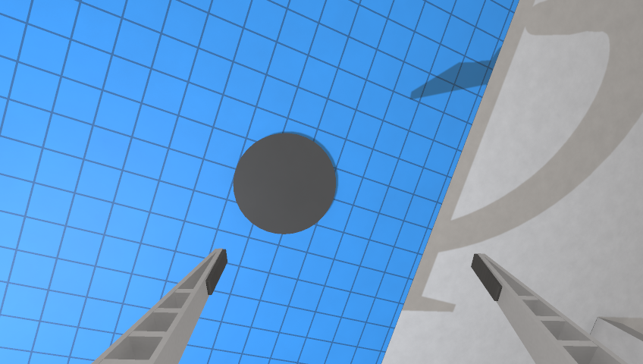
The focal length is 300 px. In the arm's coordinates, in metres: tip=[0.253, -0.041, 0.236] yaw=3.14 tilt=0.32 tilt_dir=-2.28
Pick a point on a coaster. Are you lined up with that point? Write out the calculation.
Coaster: at (284, 183)
Going straight down, the gripper lands at: (293, 181)
Gap right in the image ~ -0.010 m
Gap up in the image ~ -0.002 m
Image right, in the arm's axes = (cos(yaw), sin(yaw)) = (cos(3.14), sin(3.14)) = (-1.000, 0.002)
Image up, in the arm's axes = (-sin(yaw), cos(yaw)) = (-0.002, -1.000)
Move = gap right * image right + gap up * image up = -0.010 * (-1.000, 0.002) + (-0.002) * (-0.002, -1.000) = (0.010, 0.002) m
Target = tip + move = (0.253, -0.041) + (0.010, 0.002) = (0.263, -0.039) m
Length of the move = sqrt(0.010**2 + 0.002**2) = 0.010 m
Lined up (within 0.02 m)? 0.010 < 0.02, so yes
